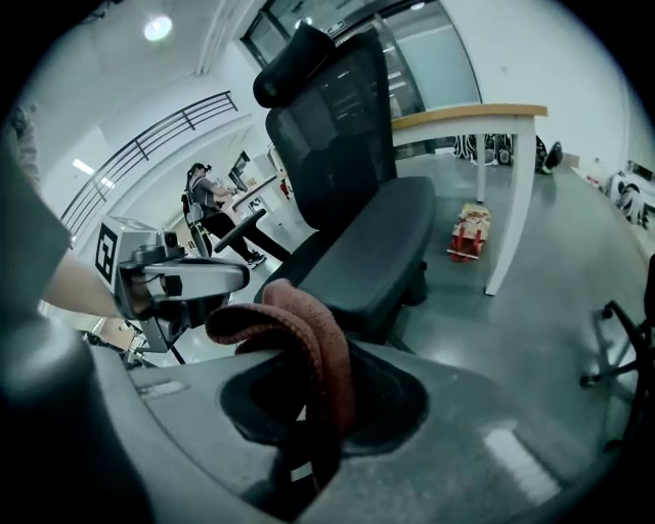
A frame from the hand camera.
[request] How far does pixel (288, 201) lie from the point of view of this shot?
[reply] About 160.3in from the camera.
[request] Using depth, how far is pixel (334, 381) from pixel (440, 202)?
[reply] It comes to 64.1in.
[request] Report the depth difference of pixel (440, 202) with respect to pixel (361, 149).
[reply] 32.8in, approximately.
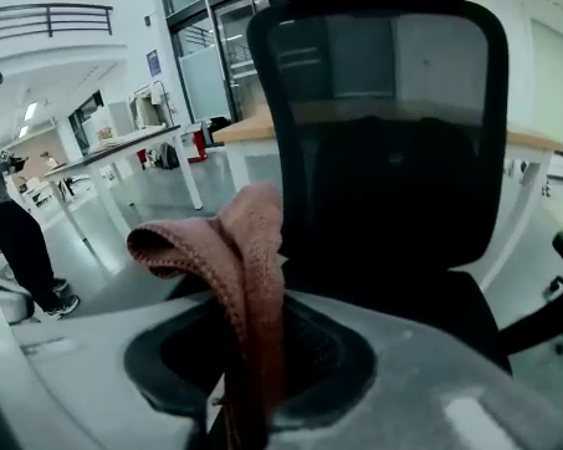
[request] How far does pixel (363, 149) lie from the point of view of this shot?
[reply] About 11.5in from the camera.
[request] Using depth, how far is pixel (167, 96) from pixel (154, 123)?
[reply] It comes to 19.8in.
